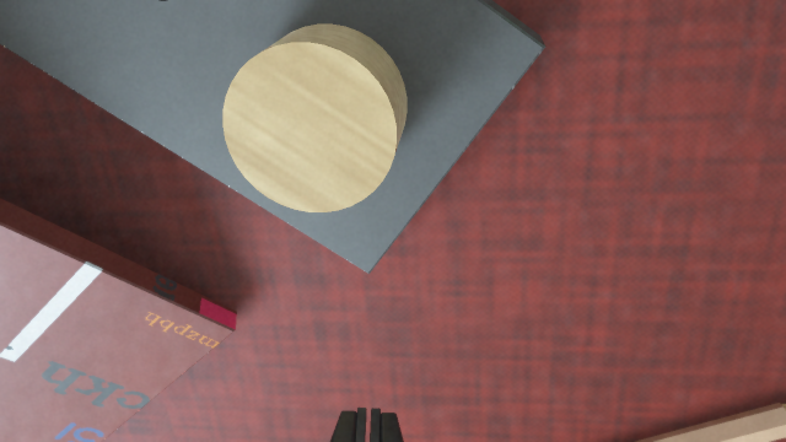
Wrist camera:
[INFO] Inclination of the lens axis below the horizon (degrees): 62
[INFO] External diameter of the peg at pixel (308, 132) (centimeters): 3.4
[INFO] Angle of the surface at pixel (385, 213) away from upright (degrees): 90
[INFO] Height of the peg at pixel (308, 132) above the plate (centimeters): 2.0
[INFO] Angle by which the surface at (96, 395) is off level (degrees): 21
